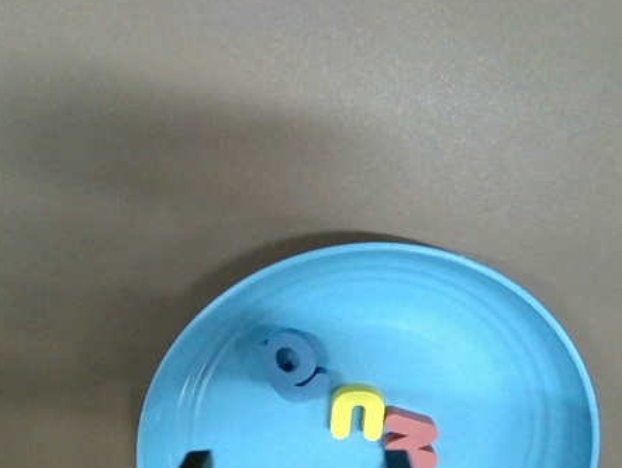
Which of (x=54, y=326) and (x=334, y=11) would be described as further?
(x=54, y=326)

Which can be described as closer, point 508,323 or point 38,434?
point 508,323

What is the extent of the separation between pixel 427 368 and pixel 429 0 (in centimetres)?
15.0

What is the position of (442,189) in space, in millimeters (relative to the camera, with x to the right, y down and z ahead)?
(55, -18, 226)

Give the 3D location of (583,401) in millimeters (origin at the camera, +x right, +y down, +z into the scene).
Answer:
(115, 70, 219)

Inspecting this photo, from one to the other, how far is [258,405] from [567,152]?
0.170m

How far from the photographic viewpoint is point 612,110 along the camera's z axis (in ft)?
0.719

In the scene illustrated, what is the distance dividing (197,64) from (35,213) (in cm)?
9.1

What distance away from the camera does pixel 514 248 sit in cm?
23.0

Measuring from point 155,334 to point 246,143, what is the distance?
92mm

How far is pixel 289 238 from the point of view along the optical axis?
0.230 metres

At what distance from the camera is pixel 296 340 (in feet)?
0.754

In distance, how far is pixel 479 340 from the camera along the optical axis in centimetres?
23.1

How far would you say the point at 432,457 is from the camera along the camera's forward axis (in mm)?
238

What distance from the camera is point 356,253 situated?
0.210m

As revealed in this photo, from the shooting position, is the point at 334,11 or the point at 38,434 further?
the point at 38,434

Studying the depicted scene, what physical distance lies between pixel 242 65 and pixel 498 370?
16.7 cm

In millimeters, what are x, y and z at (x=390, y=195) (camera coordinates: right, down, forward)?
(33, -16, 226)

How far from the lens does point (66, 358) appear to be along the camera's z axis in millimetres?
241

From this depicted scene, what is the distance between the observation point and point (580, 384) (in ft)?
0.716

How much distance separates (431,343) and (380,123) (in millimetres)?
96
